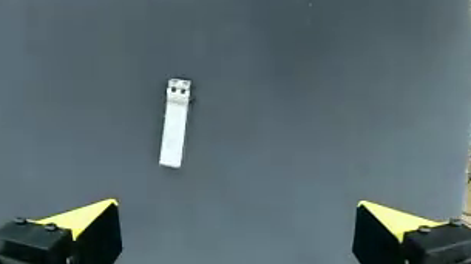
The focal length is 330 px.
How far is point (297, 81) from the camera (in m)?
0.20
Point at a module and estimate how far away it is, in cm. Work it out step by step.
Position in the image: (176, 121)
Endpoints: (170, 167), (179, 80)
Apparent span = √((179 - 170)² + (167 - 80)²) = 87 px
Physical span ≈ 5.8 cm
Depth = focal length · physical span / apparent span = 330 · 5.8 / 87 = 22.0 cm
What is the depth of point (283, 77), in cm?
20.6
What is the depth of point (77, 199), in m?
0.22
